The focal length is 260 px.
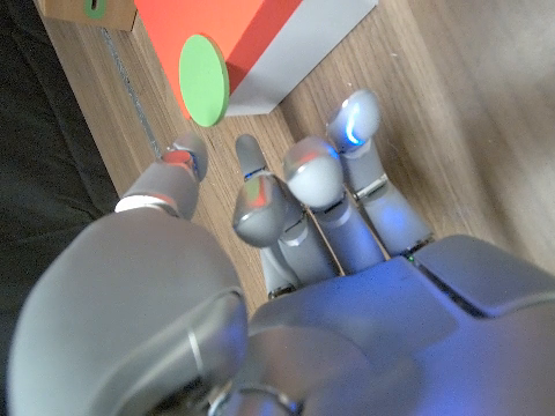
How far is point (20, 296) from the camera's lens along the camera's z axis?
1.564 feet

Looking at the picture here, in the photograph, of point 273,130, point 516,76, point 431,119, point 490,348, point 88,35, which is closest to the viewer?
point 490,348

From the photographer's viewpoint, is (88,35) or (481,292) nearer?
(481,292)

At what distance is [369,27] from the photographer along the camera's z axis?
16.1 centimetres

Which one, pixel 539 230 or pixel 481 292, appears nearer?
pixel 481 292

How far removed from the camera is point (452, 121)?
0.476ft

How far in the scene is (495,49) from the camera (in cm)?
12.5

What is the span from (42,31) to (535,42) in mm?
859

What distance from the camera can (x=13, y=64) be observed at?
569 millimetres

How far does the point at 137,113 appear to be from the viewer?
42.2cm

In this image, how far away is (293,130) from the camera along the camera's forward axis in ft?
0.735

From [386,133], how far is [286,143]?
0.299ft

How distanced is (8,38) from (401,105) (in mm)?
803

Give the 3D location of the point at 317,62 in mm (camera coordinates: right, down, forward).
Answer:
(29, -94, 183)

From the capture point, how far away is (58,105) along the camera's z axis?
593mm

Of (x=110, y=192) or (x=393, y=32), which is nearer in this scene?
(x=393, y=32)

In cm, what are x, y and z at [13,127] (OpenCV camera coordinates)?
(-52.0, -14.5, 54.0)

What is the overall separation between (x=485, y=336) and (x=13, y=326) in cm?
66.6

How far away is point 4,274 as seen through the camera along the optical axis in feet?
1.549

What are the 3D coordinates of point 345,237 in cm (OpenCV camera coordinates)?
(2.5, 1.0, 9.4)

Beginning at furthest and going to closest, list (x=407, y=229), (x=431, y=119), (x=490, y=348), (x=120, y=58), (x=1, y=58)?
(x=1, y=58) → (x=120, y=58) → (x=431, y=119) → (x=407, y=229) → (x=490, y=348)

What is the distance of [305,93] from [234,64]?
0.079 m

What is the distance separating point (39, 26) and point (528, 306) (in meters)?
0.894
